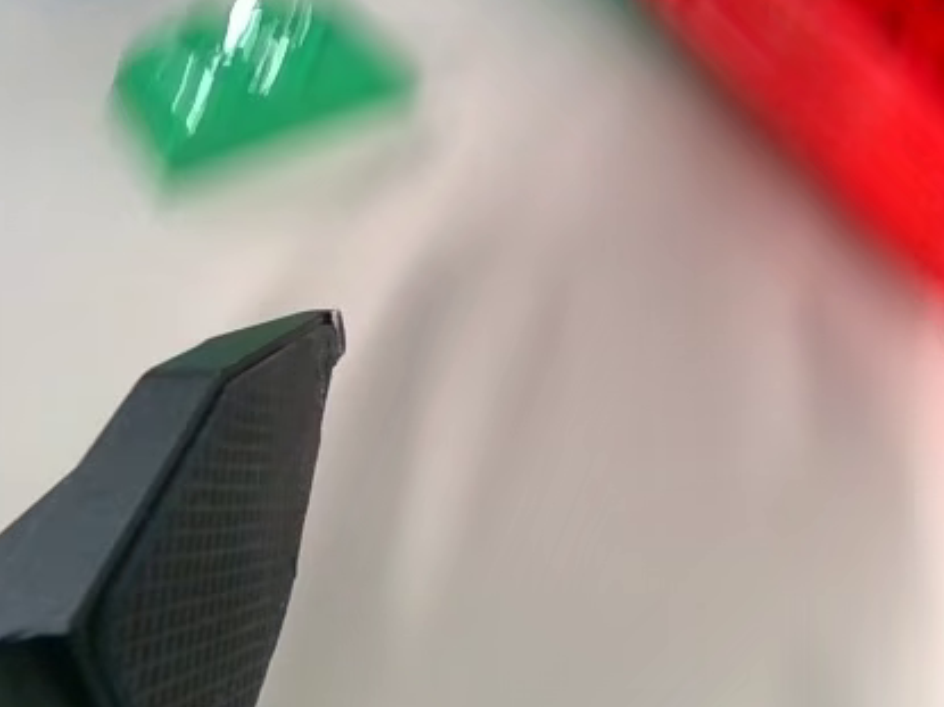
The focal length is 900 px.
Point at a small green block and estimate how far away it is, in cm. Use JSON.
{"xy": [255, 67], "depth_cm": 19.9}
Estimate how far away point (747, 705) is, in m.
0.135
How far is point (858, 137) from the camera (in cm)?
18.6
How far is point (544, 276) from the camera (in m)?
0.190
